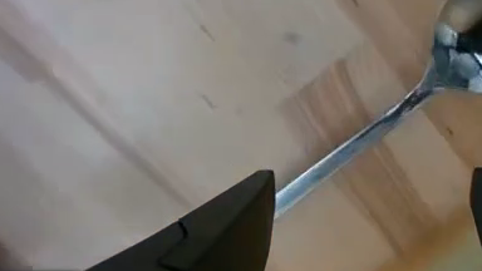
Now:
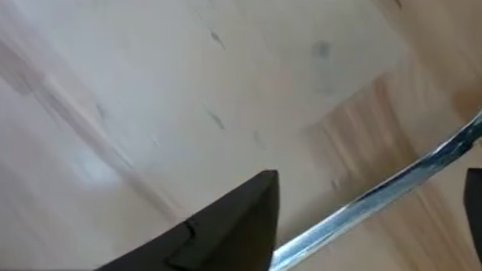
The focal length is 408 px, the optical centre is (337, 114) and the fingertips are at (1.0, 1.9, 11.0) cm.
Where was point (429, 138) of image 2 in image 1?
[381, 105]
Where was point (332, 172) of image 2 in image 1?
[304, 138]
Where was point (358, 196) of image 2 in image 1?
[326, 155]
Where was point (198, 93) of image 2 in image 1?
[189, 77]
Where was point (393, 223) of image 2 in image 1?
[355, 176]
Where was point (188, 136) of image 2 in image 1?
[181, 114]
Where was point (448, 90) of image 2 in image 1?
[395, 67]
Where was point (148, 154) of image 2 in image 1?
[144, 131]
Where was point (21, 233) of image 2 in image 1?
[28, 209]
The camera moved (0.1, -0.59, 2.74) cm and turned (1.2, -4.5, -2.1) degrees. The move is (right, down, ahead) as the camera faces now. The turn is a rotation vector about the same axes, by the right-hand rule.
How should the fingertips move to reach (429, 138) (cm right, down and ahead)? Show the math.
In image 1: (381, 105)
Lens distortion: small
Corrected for the turn = (381, 105) rotated by (-1.2, 4.5, 2.1) degrees = (414, 116)
Parallax in y = 116 - 138 = -22 px
Pixels from centre = 116 - 114 = 2 px
Depth = (focal length · move down - pixels from centre · move ahead) / parallax = (408 · (-0.59) - 2 · 2.74) / (-22) = (-240.72 - 5.48) / (-22) = -246.2 / (-22) = 11.2 cm
Right of the camera = (x - centre x) · depth / focal length = (429 - 337) · 11.2 / 408 = 2.5 cm
Down from the camera = (y - centre y) · depth / focal length = (138 - 114) · 11.2 / 408 = 0.7 cm
Offset = (right, down, depth) - fingertips = (2.5, 0.7, 11.2) - (1.0, 1.9, 11.0) = (1.5, -1.2, 0.2) cm
Is that point where the fingertips would close? maybe
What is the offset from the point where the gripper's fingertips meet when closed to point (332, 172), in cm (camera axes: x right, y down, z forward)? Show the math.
In image 1: (304, 138)
Lens distortion: small
Corrected for the turn = (304, 138) rotated by (-1.2, 4.5, 2.1) degrees = (335, 146)
Parallax in y = 146 - 172 = -26 px
Pixels from centre = 146 - 114 = 32 px
Depth = (focal length · move down - pixels from centre · move ahead) / parallax = (408 · (-0.59) - 32 · 2.74) / (-26) = (-240.72 - 87.68) / (-26) = -328.4 / (-26) = 12.6 cm
Right of the camera = (x - centre x) · depth / focal length = (332 - 337) · 12.6 / 408 = -0.2 cm
Down from the camera = (y - centre y) · depth / focal length = (172 - 114) · 12.6 / 408 = 1.8 cm
Offset = (right, down, depth) - fingertips = (-0.2, 1.8, 12.6) - (1.0, 1.9, 11.0) = (-1.2, -0.1, 1.6) cm
Is that point where the fingertips would close? no
